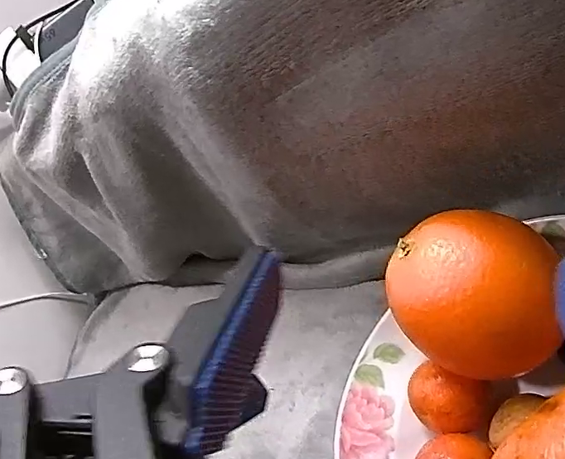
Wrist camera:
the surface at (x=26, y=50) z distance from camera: 36.6 cm
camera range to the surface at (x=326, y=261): 33.7 cm
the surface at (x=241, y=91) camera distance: 19.9 cm
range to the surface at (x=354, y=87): 17.8 cm
